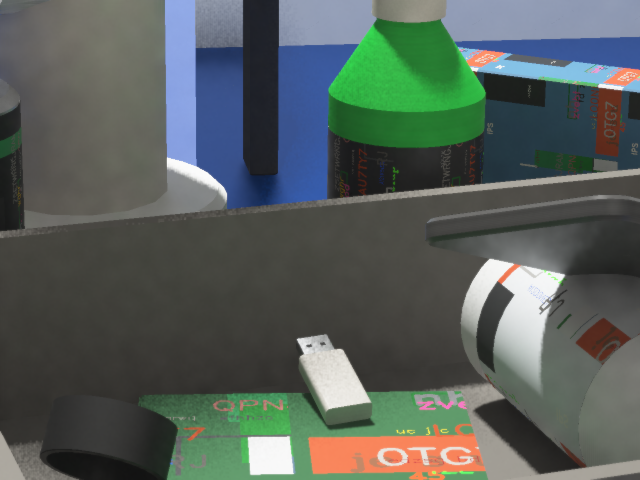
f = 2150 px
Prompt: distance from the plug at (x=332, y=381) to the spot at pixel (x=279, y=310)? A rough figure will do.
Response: about 6 cm

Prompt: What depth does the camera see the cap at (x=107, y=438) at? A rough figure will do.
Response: about 68 cm

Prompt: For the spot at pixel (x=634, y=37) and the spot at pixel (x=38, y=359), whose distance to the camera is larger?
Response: the spot at pixel (x=634, y=37)

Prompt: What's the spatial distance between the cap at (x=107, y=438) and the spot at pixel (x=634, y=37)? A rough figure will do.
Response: about 392 cm

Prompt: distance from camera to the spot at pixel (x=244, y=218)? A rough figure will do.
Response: about 81 cm

